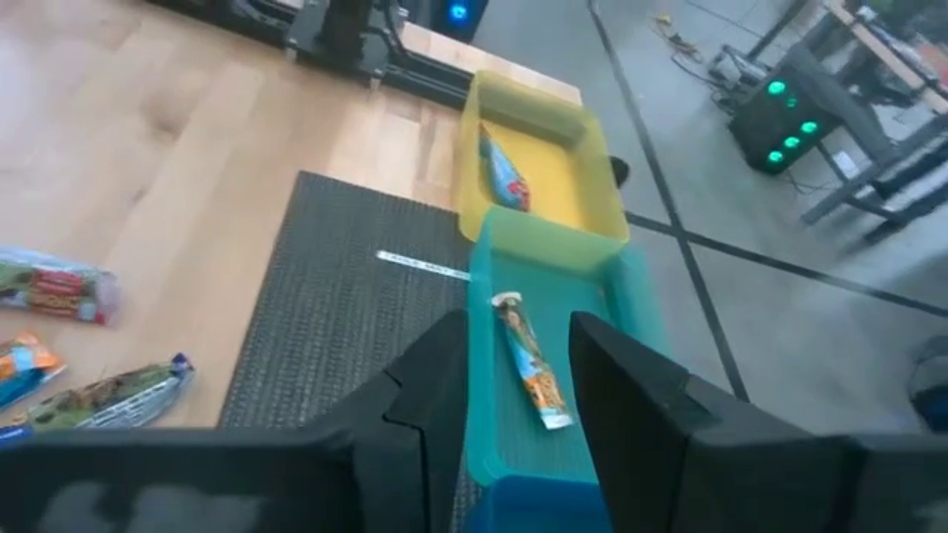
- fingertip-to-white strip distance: 38.2 centimeters.
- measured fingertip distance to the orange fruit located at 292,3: No orange fruit in view.
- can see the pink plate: NO.
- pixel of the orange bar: 528,363
